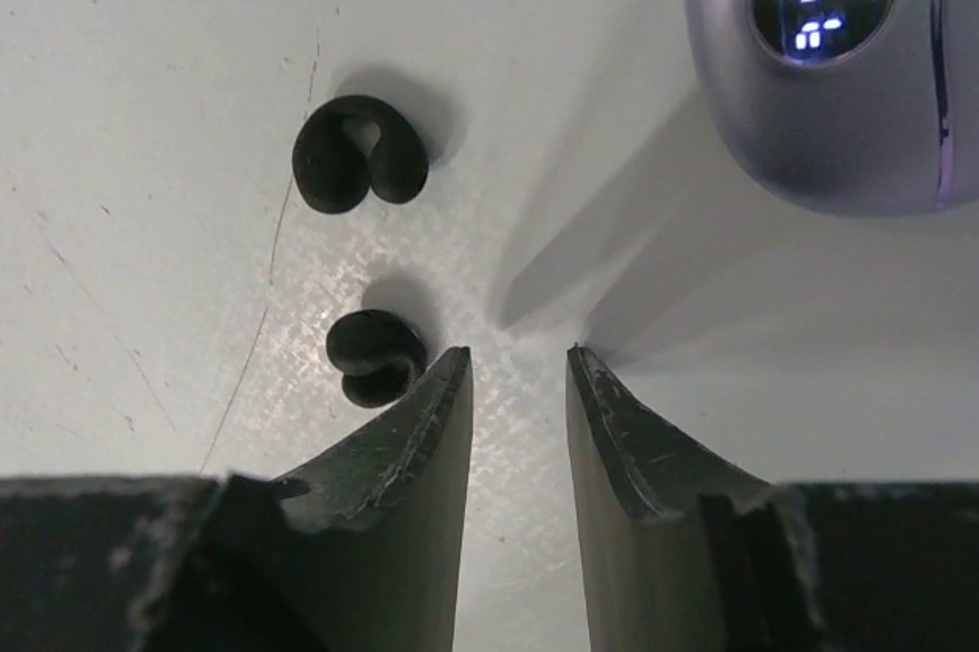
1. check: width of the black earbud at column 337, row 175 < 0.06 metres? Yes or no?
yes
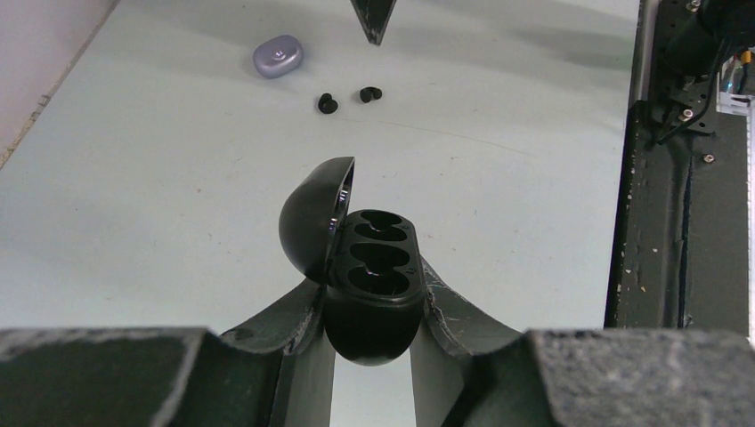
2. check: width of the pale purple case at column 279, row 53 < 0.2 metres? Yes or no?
yes
